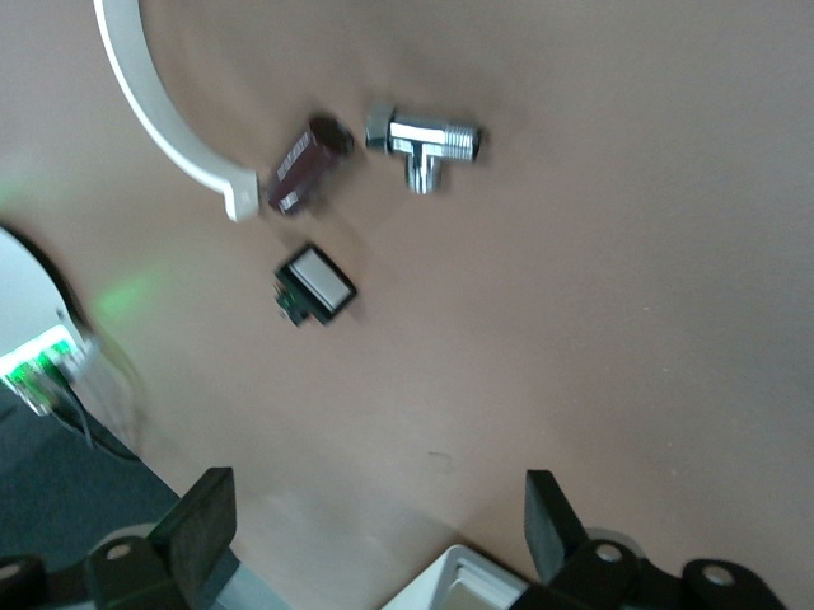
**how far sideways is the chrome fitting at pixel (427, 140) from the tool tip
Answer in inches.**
Looks like 0.7in right.

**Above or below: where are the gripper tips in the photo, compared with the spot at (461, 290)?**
In the photo, the gripper tips are below the spot at (461, 290).

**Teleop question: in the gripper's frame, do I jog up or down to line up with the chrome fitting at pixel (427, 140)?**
Move up.

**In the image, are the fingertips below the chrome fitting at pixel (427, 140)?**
Yes.

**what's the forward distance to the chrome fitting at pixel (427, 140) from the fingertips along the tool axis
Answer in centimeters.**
Still 9.1cm.

